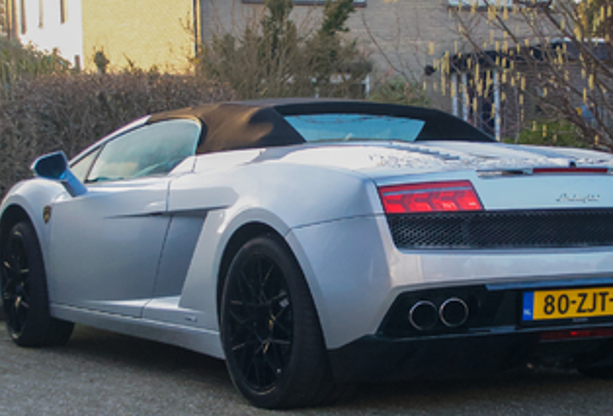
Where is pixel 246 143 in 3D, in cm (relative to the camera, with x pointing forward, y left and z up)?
(572, 27, 30)

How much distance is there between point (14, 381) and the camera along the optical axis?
240 inches

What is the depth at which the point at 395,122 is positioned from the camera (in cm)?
612

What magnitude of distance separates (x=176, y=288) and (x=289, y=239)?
111cm

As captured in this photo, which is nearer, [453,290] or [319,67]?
[453,290]

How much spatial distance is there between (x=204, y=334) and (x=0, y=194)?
6057 mm

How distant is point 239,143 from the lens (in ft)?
18.9

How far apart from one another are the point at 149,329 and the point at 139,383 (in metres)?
0.27

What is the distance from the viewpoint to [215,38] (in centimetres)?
1599

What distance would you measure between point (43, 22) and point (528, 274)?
27.3m

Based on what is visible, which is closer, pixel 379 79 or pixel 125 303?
pixel 125 303

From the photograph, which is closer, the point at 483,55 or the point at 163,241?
the point at 163,241

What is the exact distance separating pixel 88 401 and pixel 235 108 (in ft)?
5.20

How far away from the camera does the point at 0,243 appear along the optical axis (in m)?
7.70

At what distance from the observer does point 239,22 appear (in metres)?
22.6

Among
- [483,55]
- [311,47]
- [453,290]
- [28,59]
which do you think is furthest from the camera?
[311,47]

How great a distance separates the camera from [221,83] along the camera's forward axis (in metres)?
12.0

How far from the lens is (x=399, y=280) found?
4553mm

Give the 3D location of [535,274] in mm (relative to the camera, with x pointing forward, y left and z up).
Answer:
(4668, -880, -255)

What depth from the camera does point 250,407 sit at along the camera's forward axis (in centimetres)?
522

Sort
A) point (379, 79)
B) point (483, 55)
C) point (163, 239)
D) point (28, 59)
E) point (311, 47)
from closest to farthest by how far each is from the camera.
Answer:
point (163, 239)
point (483, 55)
point (28, 59)
point (311, 47)
point (379, 79)

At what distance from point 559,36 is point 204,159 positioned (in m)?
4.99

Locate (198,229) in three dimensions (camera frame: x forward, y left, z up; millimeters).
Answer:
(5644, 493, -98)
